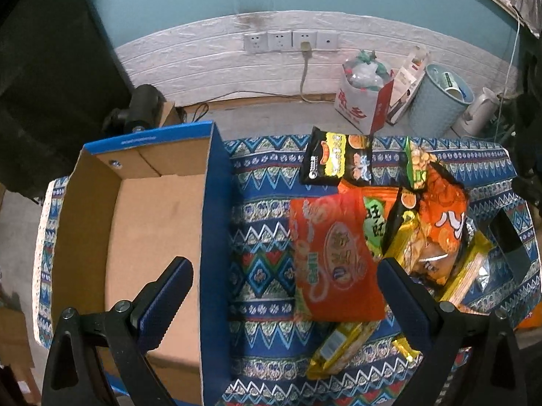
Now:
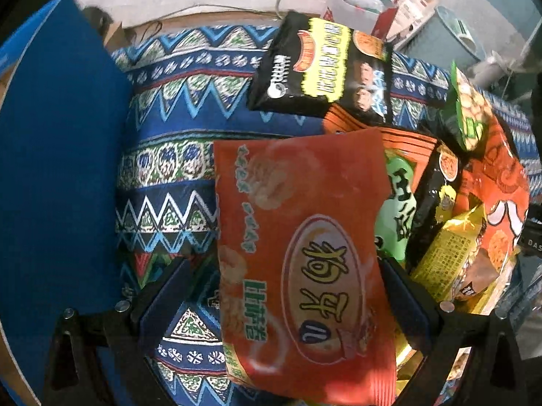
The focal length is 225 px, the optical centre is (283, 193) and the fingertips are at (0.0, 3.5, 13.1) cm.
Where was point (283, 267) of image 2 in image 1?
[324, 245]
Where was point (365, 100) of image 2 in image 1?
[356, 174]
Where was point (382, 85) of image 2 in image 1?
[366, 163]
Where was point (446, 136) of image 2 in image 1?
[409, 184]
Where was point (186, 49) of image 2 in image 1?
[262, 151]
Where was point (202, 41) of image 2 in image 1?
[270, 146]
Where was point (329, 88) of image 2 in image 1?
[337, 170]
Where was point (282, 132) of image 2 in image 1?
[317, 194]
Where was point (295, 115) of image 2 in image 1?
[322, 185]
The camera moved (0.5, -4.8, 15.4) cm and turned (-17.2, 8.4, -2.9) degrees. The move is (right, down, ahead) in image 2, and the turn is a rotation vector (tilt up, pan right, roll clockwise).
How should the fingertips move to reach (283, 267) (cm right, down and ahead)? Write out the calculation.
Same point in image 1: (324, 245)
Lens distortion: small
With the camera's turn undone = (324, 245) rotated by (17.2, -8.4, 2.9) degrees = (289, 177)
Shift in y = 177 - 267 = -90 px
Pixels from centre = 177 - 193 = -16 px
Depth = (focal length × move down - pixels from centre × move ahead) / shift = (225 × (-4.8) - (-16) × 15.4) / (-90) = (-1080 - (-246.4)) / (-90) = -833.6 / (-90) = 9.3 cm
Right of the camera ≈ 0.0 cm
Down from the camera ≈ 3.2 cm
From the fingertips = (right, down, depth) - fingertips = (0.0, 3.2, 9.3) - (0.0, 3.5, 13.1) = (0.0, -0.3, -3.8) cm
Between the fingers? maybe
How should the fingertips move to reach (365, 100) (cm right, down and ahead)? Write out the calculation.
Same point in image 1: (356, 174)
Lens distortion: significant, but it mostly cancels in the depth
With the camera's turn undone = (356, 174) rotated by (17.2, -8.4, 2.9) degrees = (327, 107)
Shift in x = 327 - 365 = -38 px
Pixels from centre = 327 - 283 = 44 px
Depth = (focal length × move right - pixels from centre × move ahead) / shift = (225 × 0.5 - 44 × 15.4) / (-38) = (112.5 - 677.6) / (-38) = -565.1 / (-38) = 14.9 cm
Right of the camera ≈ 6.1 cm
Down from the camera ≈ -6.9 cm
From the fingertips = (right, down, depth) - fingertips = (6.1, -6.9, 14.9) - (0.0, 3.5, 13.1) = (6.1, -10.4, 1.8) cm
Between the fingers? no
